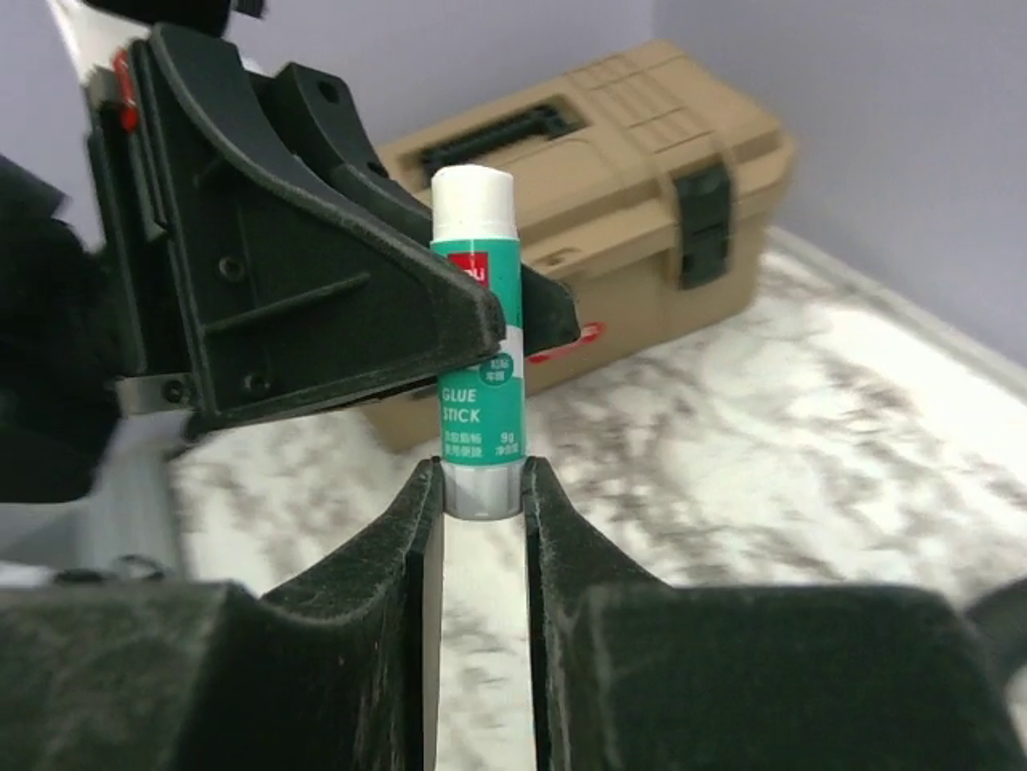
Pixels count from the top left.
Width of the small white cap at (472, 196) please. (in cm)

1.7cm

Along the viewing direction, how far away is the small white cap at (472, 196)?
1) 12.7cm 2) 6.9cm 3) 2.0cm 4) 3.7cm

1

